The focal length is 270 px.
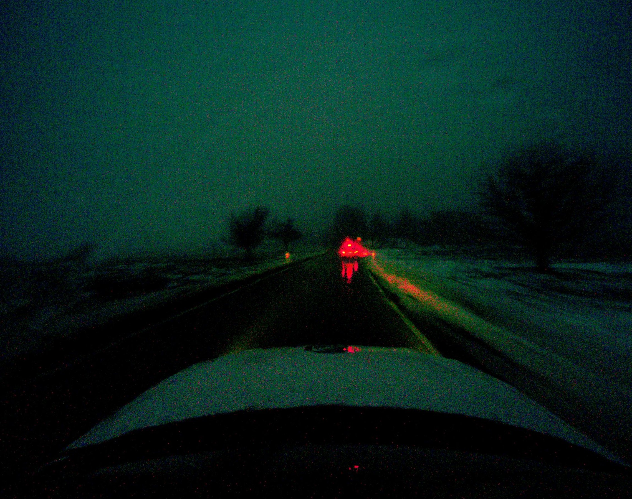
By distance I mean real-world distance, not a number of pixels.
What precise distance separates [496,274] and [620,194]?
4.81m

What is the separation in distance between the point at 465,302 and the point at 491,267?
36.8 ft

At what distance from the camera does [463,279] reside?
10.9 meters

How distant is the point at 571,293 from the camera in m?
7.74

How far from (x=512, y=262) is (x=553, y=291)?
37.0ft

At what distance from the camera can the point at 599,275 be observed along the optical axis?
1048 centimetres

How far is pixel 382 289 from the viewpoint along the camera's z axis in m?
9.22

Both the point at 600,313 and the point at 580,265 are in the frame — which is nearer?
the point at 600,313

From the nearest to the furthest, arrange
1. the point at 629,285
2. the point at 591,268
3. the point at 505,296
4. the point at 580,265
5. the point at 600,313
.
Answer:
the point at 600,313
the point at 505,296
the point at 629,285
the point at 591,268
the point at 580,265

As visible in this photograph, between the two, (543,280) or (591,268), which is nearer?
(543,280)

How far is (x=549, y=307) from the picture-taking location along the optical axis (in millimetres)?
6228

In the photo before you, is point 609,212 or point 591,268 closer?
point 609,212

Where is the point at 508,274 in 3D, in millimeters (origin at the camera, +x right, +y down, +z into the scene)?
(8474, 1060, 11634)

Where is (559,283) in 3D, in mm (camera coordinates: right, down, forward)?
(8601, 1190, 9305)

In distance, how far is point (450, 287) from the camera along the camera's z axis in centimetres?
860

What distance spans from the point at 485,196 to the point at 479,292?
19.9 feet

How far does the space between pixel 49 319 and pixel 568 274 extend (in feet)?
55.6

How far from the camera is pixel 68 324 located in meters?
5.60

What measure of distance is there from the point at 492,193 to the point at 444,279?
17.3 feet

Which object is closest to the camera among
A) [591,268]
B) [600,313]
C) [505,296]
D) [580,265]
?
[600,313]

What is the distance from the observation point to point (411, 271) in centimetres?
1331

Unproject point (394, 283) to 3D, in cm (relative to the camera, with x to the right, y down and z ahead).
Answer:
(307, 132, 1046)

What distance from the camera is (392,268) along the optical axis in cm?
1472
